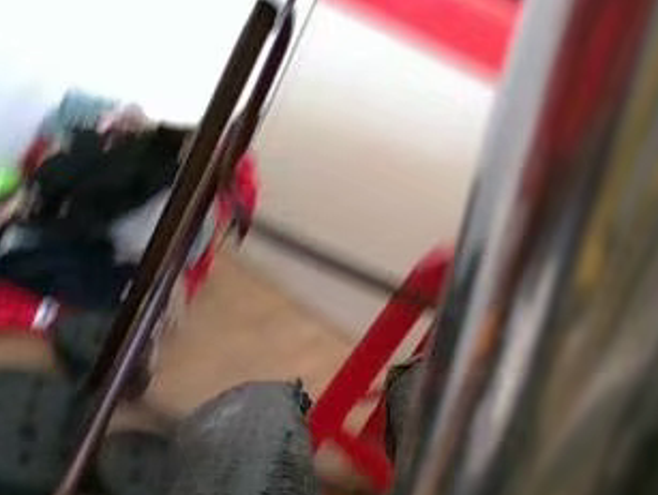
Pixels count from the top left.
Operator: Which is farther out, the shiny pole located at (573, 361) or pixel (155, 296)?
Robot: Pixel (155, 296), I'd say.
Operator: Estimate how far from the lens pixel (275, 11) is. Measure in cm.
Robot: I'd say 66.0 centimeters.
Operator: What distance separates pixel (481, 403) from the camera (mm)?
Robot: Maybe 61 millimeters.
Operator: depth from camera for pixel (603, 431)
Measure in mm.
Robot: Around 59 millimeters.
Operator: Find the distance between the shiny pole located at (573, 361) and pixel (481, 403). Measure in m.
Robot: Somewhere around 0.007 meters.
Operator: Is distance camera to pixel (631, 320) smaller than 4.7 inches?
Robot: Yes
